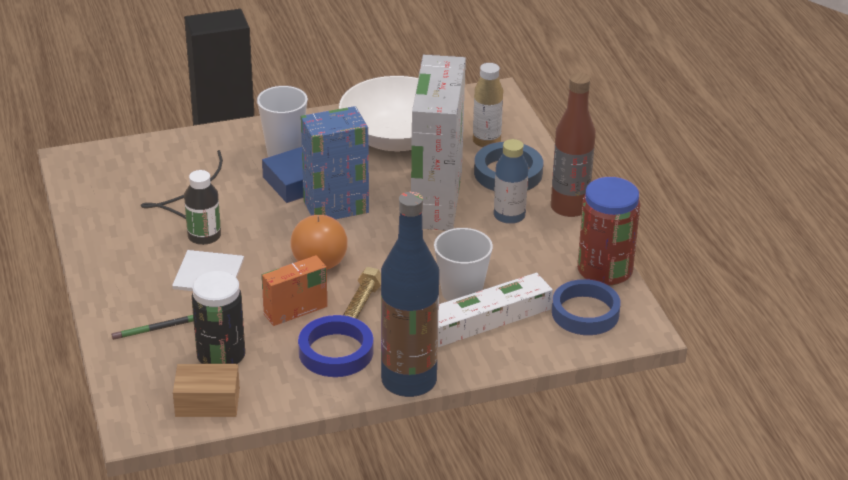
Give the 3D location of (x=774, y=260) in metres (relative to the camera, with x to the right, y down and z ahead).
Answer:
(0.825, 0.048, 4.015)

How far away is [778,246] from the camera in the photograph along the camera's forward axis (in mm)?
4059

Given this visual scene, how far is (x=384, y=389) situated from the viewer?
2.301 metres

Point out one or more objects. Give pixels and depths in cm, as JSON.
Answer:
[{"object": "box", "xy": [294, 290], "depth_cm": 238.5}]

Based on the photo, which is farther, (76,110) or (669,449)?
(76,110)

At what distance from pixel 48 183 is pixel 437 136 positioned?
639mm

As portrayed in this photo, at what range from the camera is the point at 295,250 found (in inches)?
97.30

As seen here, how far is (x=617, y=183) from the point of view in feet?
8.010

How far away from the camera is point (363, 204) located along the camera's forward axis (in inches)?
102.59

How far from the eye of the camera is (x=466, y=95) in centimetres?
289.0

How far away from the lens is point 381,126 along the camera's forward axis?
110.40 inches

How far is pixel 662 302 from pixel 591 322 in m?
1.536

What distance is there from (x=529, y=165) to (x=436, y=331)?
0.547m

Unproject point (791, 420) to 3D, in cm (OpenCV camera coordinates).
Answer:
(77.1, 37.9, 358.0)

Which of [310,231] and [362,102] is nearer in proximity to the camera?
[310,231]

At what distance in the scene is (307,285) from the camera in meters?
2.394

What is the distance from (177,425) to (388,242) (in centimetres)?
48.3

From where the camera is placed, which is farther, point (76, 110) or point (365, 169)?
point (76, 110)
